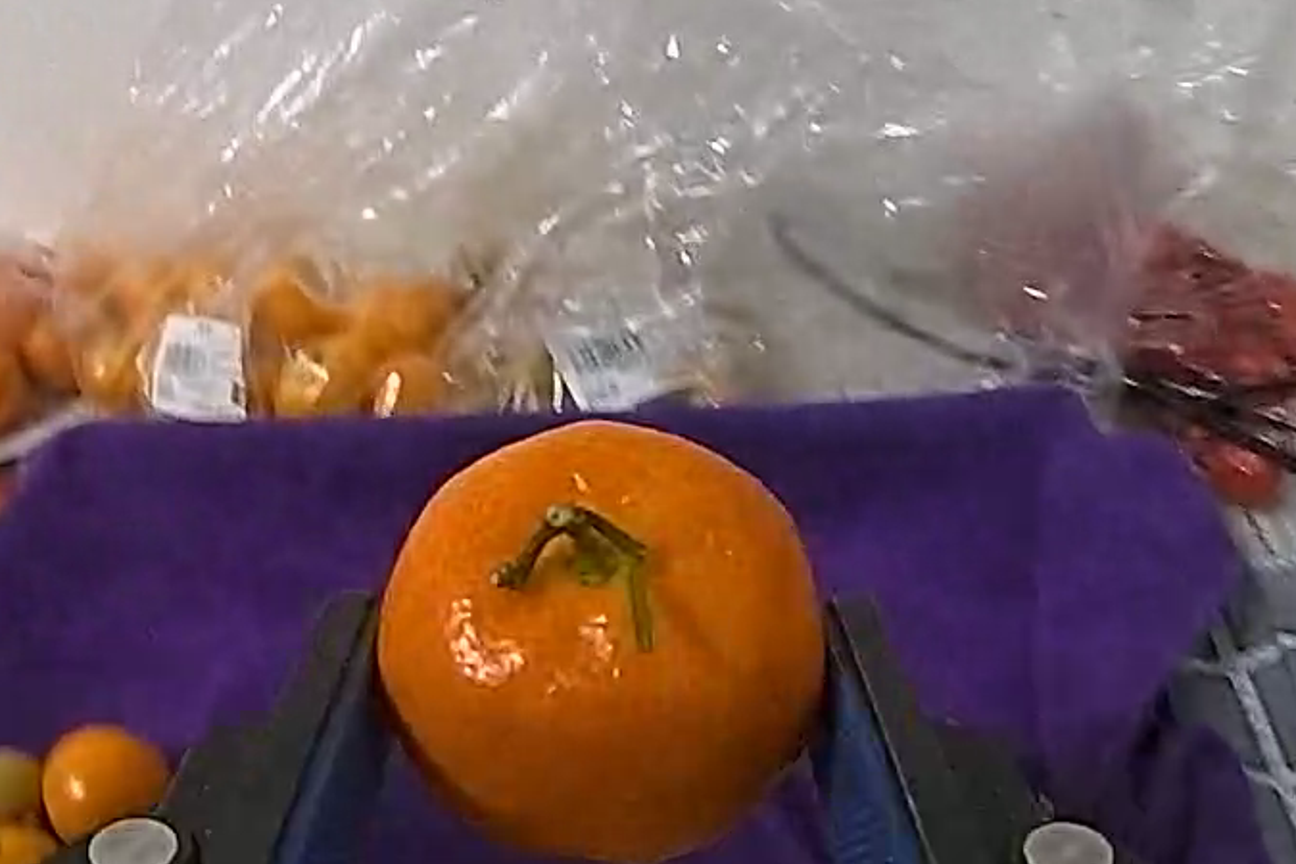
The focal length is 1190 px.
Looking at the large mandarin, how wide is it (millimetres)?

approximately 41 mm

Estimate how far from the lens the purple cloth is. In millimetres, please.

approximately 316 mm

From where this photo was taken, how far away is the large mandarin (millimetres)?

approximately 98 mm

